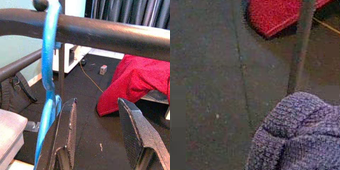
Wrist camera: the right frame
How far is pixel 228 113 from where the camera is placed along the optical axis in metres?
1.064

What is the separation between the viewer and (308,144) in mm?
82

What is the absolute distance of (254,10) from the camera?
135.6 cm

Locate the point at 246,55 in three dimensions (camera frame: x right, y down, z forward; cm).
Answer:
(-2.5, -10.0, 124.8)

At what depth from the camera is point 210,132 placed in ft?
3.318

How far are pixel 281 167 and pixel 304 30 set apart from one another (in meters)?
0.388

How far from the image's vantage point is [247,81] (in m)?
1.162

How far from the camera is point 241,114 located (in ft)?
3.498

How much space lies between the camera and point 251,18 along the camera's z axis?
4.486ft

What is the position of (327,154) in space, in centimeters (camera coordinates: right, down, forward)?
(1.6, 1.5, 7.6)

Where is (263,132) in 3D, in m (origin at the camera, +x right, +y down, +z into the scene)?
(0.003, 0.014, 0.103)

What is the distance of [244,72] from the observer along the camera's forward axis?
1.189 m

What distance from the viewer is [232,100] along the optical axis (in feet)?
3.604
